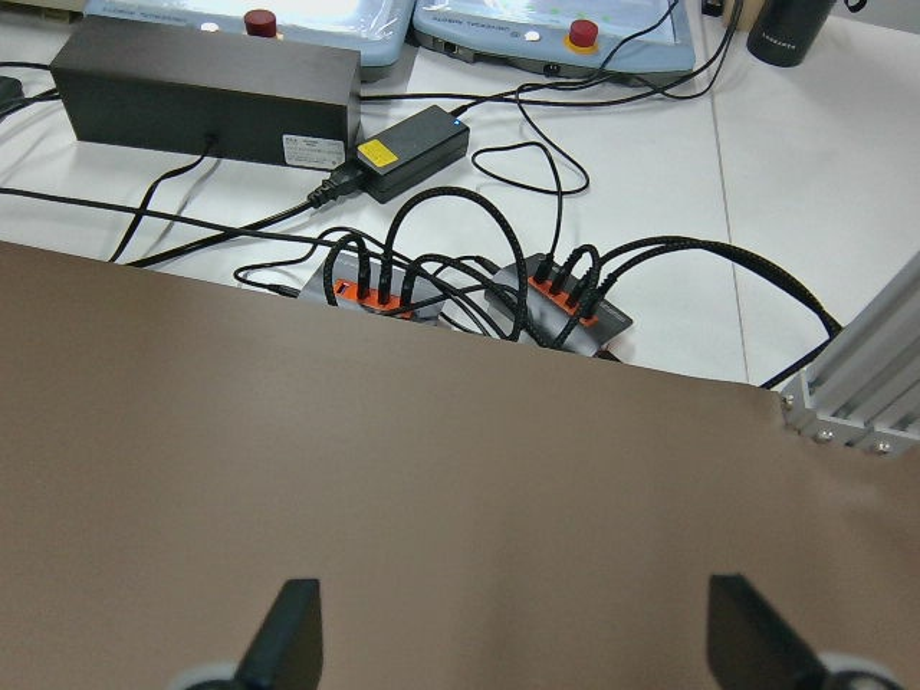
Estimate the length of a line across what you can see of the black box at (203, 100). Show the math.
Real size ≈ 9.4 cm
Edge pixels: (197, 153), (212, 33)
Size in pixels = sqrt((212 - 197)^2 + (153 - 33)^2) = 121 px
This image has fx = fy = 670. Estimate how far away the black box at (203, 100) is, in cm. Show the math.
Distance from the camera = focal length * real size / size in pixels = 670 * 9.4 / 121 = 52.0 cm
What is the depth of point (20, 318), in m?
0.359
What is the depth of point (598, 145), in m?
0.630
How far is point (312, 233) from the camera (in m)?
0.514
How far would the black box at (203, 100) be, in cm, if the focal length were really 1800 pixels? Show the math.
Distance from the camera = focal length * real size / size in pixels = 1800 * 9.4 / 121 = 139.8 cm
